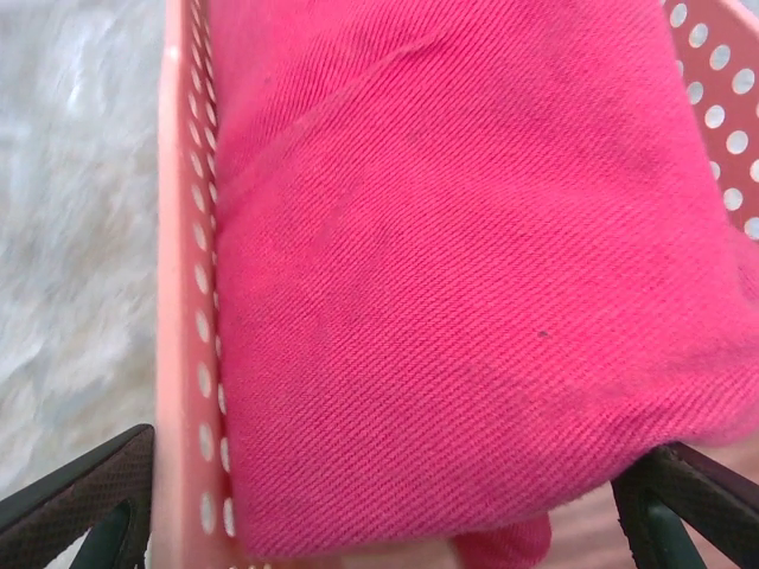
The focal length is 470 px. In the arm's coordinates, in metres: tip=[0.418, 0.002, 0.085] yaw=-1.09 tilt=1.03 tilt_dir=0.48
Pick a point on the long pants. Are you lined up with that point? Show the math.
Long pants: pixel (474, 273)
Where the gripper would land if lowered vertically: (385, 448)
Offset right in the picture ≈ 0.017 m
Offset up in the picture ≈ 0.027 m
Picture right, in the arm's axes = (cos(yaw), sin(yaw)) = (cos(-1.09), sin(-1.09)) = (0.462, -0.887)
Picture up, in the arm's axes = (-sin(yaw), cos(yaw)) = (0.887, 0.462)
Move = offset right × picture right + offset up × picture up = 0.017 × (0.462, -0.887) + 0.027 × (0.887, 0.462) = (0.032, -0.003) m
New position = tip + move = (0.418, 0.002) + (0.032, -0.003) = (0.450, -0.001) m
Length of the move = √(0.032² + (-0.003)²) = 0.032 m
Lined up (within 0.02 m)? 0.032 ≥ 0.02, so no
